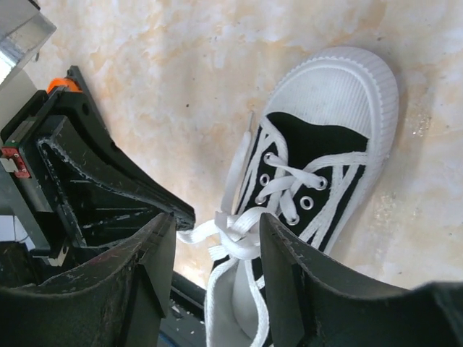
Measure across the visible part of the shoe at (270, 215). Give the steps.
Physical size ≈ 21.6 cm
Endpoints: (205, 316), (375, 55)
Size in pixels = sqrt((375 - 205)^2 + (316 - 55)^2) = 311 px
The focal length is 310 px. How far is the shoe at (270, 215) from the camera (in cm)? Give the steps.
Distance from the camera = focal length * physical size / size in pixels = 310 * 21.6 / 311 = 21.5 cm
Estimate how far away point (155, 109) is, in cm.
36.2
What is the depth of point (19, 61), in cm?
12.9
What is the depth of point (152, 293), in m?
0.099
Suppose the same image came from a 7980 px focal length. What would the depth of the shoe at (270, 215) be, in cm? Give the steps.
Distance from the camera = focal length * physical size / size in pixels = 7980 * 21.6 / 311 = 554.2 cm
